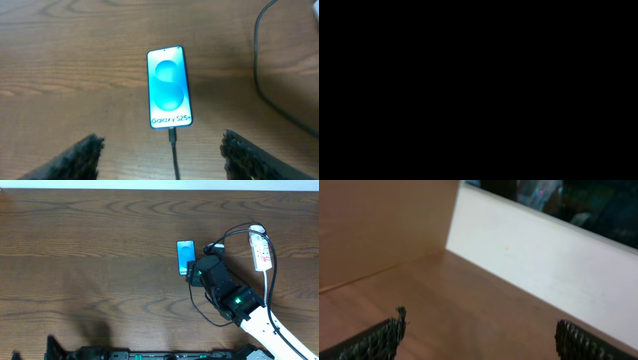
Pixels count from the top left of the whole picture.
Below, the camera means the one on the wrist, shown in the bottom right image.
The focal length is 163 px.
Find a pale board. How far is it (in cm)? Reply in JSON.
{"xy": [543, 255], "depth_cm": 75.8}
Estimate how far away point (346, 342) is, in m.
0.065
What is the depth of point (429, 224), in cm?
75.3
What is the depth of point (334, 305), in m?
0.465
